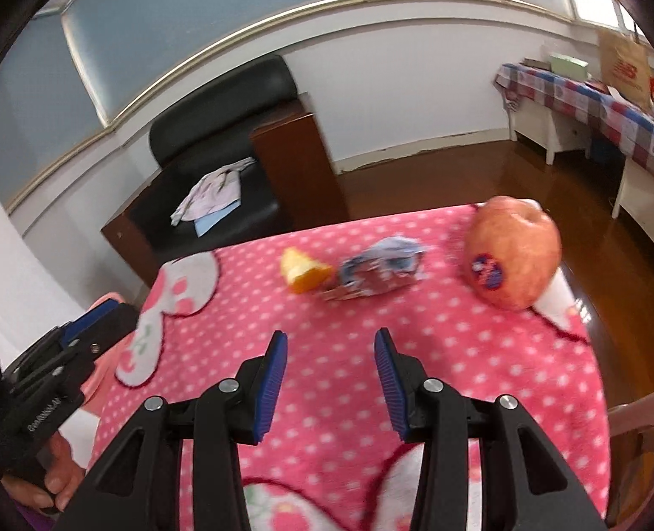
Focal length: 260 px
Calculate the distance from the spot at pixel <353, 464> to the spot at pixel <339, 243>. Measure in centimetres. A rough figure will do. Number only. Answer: 21
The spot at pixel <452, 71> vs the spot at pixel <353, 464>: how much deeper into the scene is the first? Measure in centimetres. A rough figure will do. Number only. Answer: 90
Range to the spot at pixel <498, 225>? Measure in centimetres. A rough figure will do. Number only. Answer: 14
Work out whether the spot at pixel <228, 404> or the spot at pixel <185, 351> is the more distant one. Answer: spot at pixel <185, 351>
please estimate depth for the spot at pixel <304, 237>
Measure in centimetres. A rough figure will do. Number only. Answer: 29
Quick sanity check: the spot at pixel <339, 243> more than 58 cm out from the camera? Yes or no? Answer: No
